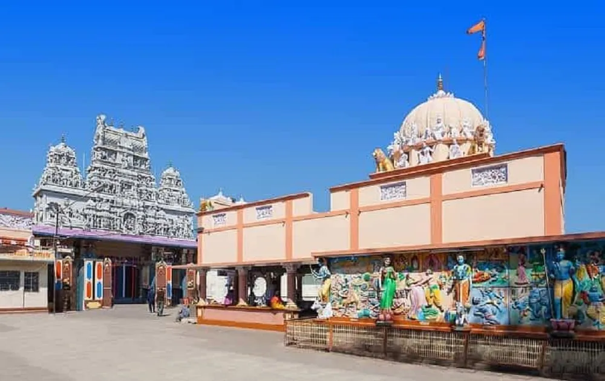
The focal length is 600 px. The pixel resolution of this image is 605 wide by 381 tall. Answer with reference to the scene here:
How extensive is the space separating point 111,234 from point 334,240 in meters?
27.7

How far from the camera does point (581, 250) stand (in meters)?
12.3

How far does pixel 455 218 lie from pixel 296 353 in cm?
654

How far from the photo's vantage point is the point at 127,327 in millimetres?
25094

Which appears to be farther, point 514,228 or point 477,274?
point 514,228

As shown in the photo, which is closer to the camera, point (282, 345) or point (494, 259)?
point (494, 259)

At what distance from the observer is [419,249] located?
15219 mm

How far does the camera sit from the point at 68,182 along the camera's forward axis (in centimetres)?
5078

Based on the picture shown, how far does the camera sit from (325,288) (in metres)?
17.8

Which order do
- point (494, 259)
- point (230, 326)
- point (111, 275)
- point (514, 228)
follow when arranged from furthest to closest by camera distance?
point (111, 275), point (230, 326), point (514, 228), point (494, 259)

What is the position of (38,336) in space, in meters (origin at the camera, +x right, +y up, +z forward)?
(-9.30, -5.15, 21.31)

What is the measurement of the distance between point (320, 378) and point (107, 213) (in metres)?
44.2

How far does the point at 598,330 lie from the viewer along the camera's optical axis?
11.9m

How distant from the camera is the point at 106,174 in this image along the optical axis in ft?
176

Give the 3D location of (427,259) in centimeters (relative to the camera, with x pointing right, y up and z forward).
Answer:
(316, -174, 1532)

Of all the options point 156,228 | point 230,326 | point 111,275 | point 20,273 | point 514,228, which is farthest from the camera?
point 156,228

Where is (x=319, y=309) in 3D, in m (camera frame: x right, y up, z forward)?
(0.51, -3.55, 17.97)

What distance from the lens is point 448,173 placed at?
19.1 m

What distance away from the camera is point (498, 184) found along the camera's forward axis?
17750 millimetres

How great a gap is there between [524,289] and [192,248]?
136ft

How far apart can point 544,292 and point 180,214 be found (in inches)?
2028

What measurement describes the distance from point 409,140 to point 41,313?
2324cm
